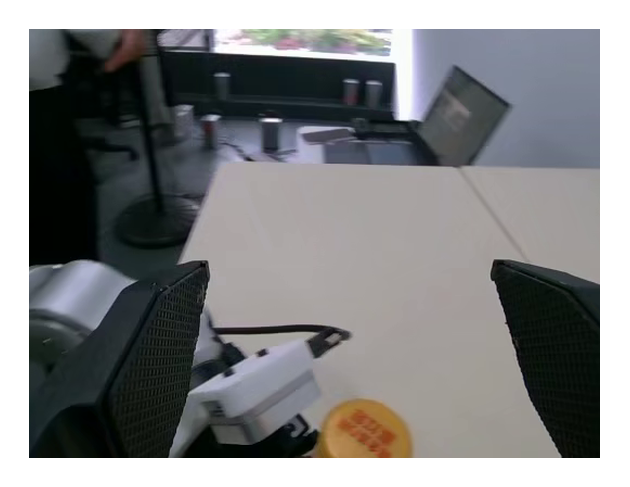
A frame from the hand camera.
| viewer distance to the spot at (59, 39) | 591 mm. |
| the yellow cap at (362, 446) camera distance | 144 mm. |
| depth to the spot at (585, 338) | 71 mm. |
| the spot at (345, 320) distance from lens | 381 mm. |
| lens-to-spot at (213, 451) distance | 199 mm. |
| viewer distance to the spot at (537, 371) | 85 mm. |
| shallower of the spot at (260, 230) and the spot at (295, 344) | The spot at (295, 344). |
